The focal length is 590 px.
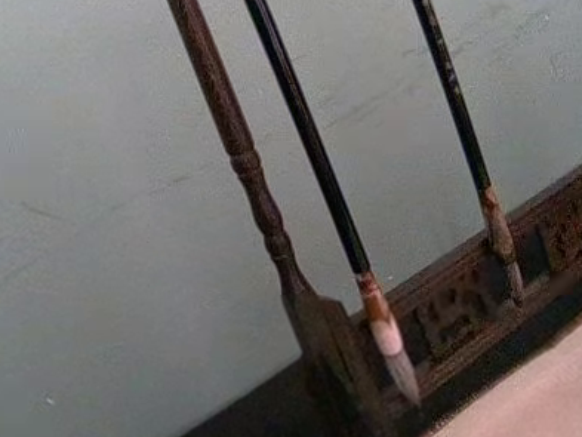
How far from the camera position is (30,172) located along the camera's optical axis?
1.208 ft

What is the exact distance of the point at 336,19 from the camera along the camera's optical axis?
0.433 metres

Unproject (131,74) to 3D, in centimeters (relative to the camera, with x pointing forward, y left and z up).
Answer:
(38.1, 10.8, 9.7)

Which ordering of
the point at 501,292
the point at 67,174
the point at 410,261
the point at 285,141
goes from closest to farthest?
the point at 501,292, the point at 67,174, the point at 285,141, the point at 410,261

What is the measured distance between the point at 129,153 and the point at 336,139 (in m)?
0.160

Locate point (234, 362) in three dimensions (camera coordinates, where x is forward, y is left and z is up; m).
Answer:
(0.459, 0.044, -0.110)

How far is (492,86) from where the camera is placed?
50.5 centimetres

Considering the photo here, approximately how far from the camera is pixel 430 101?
1.584 feet

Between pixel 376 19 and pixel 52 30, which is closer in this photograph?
pixel 52 30

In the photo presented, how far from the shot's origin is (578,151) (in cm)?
55.7

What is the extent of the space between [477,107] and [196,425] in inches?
13.61

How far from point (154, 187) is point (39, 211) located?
0.258 feet

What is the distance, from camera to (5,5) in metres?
0.339

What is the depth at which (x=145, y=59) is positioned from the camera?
38.3 cm

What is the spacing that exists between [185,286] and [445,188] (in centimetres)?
23.4

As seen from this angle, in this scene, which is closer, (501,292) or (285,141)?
(501,292)

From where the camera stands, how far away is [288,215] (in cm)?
45.1

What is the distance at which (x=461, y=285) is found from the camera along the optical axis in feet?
1.102

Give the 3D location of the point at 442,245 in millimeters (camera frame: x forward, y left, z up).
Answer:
(519, -129, -22)

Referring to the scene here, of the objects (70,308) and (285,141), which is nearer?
(70,308)

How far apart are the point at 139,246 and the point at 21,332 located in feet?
0.320

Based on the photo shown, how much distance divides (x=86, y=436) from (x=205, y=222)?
176mm

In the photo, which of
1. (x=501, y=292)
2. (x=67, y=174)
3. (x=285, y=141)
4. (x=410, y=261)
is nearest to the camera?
(x=501, y=292)
